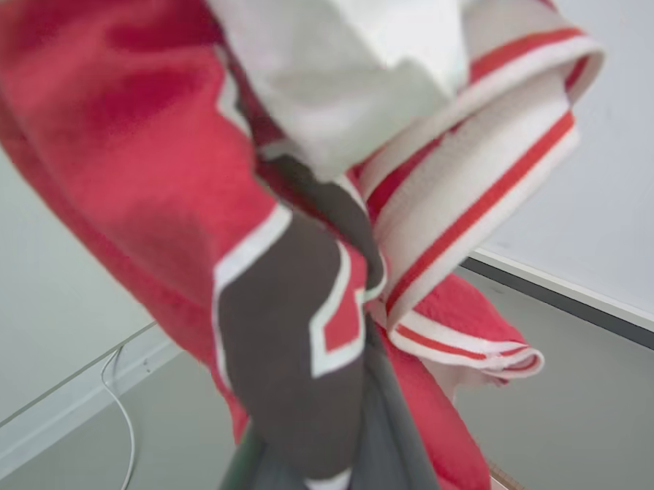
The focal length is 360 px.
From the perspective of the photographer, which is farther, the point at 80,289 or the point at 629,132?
the point at 80,289

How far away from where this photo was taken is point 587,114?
0.492 metres

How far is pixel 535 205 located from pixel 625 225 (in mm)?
142

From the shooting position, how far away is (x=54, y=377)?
672mm

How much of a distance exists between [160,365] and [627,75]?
87.4cm

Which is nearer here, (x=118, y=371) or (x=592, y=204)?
(x=592, y=204)

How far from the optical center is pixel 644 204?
19.11 inches

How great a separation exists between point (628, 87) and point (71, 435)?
1045 mm

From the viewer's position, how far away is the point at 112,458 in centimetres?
57.5

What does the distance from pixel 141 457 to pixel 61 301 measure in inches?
12.11

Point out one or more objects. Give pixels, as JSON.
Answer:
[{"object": "black lettering", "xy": [289, 348]}]

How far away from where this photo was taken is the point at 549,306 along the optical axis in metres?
0.670

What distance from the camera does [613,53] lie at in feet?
1.422

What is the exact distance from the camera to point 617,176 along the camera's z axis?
498 mm

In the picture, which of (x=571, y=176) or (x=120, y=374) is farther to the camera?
(x=120, y=374)

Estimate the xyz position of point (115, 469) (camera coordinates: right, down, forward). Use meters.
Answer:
(-0.341, 0.361, 0.554)

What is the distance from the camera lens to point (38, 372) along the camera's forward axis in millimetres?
651

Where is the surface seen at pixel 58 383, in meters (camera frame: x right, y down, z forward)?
(-0.520, 0.268, 0.678)
